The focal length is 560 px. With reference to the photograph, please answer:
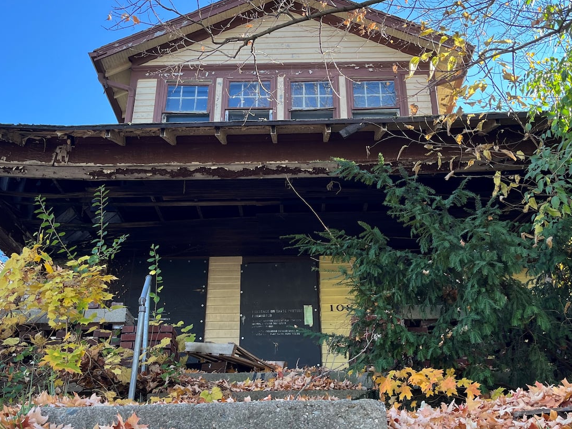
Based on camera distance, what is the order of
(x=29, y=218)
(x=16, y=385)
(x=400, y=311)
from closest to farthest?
1. (x=16, y=385)
2. (x=400, y=311)
3. (x=29, y=218)

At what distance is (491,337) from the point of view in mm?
5079

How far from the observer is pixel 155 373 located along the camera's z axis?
4.98 metres

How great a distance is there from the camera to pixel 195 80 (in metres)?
10.0

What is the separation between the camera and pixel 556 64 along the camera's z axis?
6312 millimetres

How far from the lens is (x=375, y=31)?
10.3 meters

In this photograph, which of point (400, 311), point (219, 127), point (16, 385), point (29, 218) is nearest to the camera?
point (16, 385)

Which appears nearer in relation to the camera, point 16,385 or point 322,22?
point 16,385

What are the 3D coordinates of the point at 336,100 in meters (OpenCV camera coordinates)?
(0.87, -1.97, 9.82)

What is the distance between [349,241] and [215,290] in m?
4.30

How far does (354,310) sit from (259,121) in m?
2.89

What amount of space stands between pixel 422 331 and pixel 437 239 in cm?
103

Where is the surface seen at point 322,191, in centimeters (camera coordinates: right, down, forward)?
(57, -36, 879)

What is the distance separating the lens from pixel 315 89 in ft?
32.8

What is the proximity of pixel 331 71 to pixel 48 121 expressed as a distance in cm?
503

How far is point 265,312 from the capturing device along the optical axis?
9133 millimetres

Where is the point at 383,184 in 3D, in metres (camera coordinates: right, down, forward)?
(1.01, -0.31, 5.84)

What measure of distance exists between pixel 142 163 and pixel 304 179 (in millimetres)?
2415

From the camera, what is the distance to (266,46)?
1047 cm

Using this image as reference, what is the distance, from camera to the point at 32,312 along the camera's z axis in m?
4.92

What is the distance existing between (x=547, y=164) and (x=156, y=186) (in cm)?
570

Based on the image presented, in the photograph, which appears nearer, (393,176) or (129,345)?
(129,345)

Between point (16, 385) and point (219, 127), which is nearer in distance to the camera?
point (16, 385)
